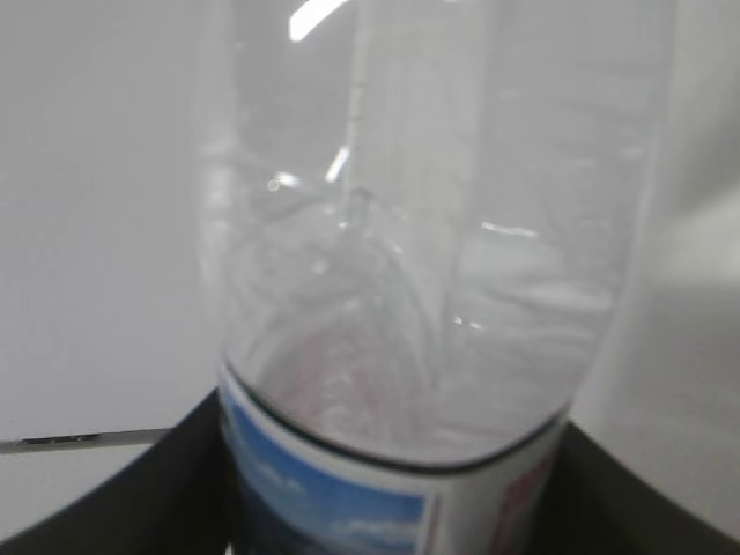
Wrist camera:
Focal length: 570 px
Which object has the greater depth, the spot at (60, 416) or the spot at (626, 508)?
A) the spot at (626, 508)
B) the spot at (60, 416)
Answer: B
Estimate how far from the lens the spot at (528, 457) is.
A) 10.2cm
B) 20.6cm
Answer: A
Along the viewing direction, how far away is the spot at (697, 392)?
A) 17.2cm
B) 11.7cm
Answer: A
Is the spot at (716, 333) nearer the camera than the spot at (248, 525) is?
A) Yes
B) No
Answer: B
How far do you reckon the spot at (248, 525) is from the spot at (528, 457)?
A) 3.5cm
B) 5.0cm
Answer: B
